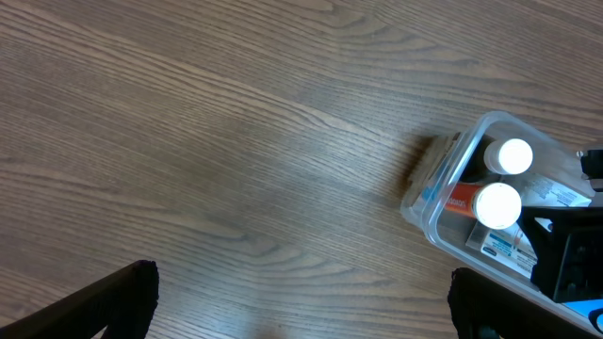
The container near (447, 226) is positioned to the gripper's right.
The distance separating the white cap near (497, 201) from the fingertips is 19.1cm.
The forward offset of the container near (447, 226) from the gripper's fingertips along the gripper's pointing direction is 22.8cm.
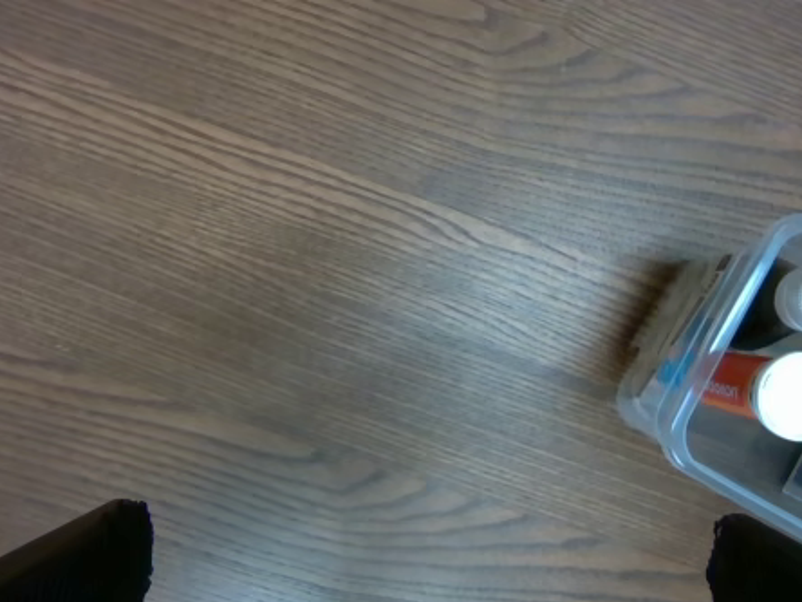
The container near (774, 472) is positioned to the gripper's right.
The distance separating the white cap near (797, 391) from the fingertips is 19.0cm.
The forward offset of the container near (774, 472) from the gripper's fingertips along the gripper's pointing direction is 22.0cm.
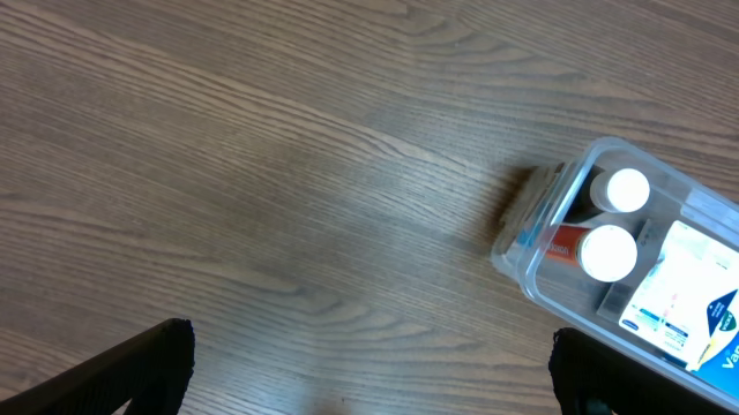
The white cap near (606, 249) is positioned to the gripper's right.
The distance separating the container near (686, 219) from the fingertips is 37.3cm.
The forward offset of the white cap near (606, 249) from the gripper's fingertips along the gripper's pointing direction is 11.9cm.
